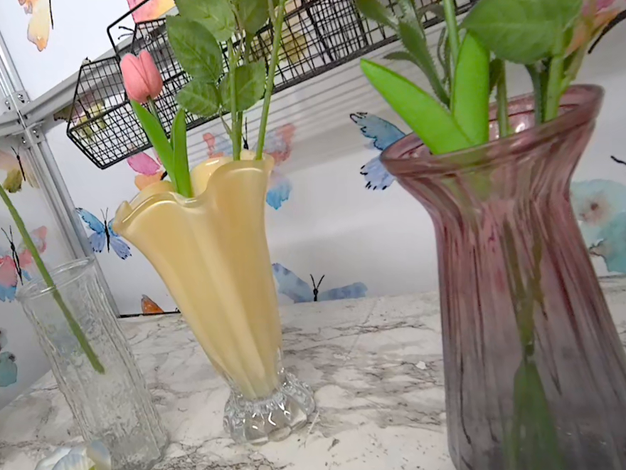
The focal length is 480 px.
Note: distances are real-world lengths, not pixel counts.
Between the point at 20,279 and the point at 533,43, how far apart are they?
0.80 meters

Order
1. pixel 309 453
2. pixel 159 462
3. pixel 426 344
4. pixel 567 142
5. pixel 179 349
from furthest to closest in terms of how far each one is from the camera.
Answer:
1. pixel 179 349
2. pixel 426 344
3. pixel 159 462
4. pixel 309 453
5. pixel 567 142

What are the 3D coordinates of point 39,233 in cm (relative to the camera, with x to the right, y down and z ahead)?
(-50.4, -0.6, 79.0)

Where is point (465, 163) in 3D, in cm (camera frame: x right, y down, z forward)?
(6.4, -2.9, 24.6)

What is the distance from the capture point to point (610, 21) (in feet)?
1.67

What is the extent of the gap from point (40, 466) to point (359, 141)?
18.91 inches

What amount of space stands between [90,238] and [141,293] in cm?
14.2

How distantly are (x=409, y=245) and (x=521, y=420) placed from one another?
356 millimetres

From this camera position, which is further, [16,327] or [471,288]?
[16,327]

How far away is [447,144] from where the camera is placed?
0.30 metres

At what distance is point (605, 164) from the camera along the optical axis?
0.54m

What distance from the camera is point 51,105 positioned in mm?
738

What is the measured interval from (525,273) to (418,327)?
291 mm

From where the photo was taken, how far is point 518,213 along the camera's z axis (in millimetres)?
261

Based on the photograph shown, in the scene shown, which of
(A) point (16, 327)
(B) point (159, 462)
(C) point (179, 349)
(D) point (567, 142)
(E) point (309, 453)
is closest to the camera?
(D) point (567, 142)

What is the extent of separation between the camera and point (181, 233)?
353mm

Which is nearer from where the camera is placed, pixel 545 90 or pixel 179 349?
pixel 545 90

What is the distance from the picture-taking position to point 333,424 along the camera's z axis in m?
0.43

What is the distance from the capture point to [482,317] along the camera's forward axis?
0.29m

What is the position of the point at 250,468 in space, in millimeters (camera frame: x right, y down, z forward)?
(-55, 188, 402)

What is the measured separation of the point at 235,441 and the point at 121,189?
19.48 inches

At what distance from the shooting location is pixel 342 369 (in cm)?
51.3

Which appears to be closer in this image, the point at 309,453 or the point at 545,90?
the point at 545,90
